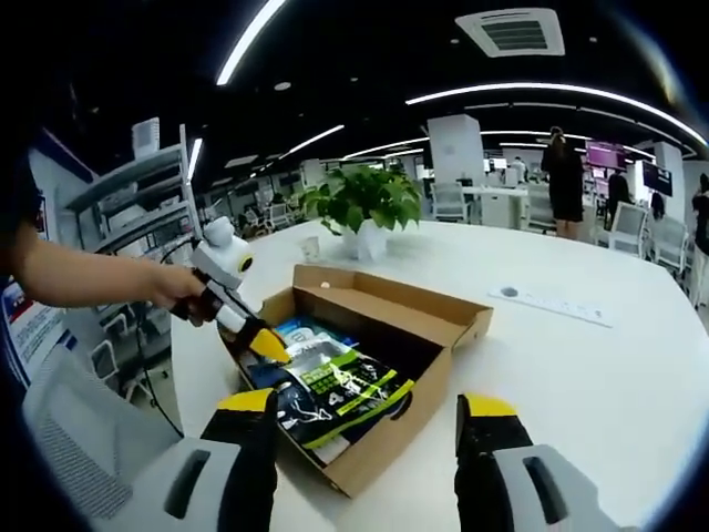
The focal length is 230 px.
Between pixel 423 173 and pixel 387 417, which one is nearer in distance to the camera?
pixel 387 417

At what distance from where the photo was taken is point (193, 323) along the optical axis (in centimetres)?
25.7

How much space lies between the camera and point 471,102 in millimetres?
3531

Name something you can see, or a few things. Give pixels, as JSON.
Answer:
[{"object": "white table", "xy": [577, 365]}]

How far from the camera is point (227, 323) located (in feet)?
0.768

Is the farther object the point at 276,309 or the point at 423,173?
the point at 423,173

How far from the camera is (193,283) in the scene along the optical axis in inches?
9.19

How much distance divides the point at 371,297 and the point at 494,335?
23.5 centimetres

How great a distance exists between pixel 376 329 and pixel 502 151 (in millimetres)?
6885

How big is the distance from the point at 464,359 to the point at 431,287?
0.767ft

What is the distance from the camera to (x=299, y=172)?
5.581 meters

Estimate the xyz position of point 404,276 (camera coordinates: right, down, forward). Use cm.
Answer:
(10.0, -2.1, 58.2)

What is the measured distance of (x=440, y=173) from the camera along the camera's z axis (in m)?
4.921

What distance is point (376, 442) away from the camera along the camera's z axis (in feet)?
0.471

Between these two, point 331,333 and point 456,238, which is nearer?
point 331,333

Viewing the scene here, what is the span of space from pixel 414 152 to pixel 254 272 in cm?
568.7

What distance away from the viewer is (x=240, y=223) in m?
5.161

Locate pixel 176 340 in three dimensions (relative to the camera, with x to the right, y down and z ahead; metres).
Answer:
(-0.478, 0.142, 0.441)
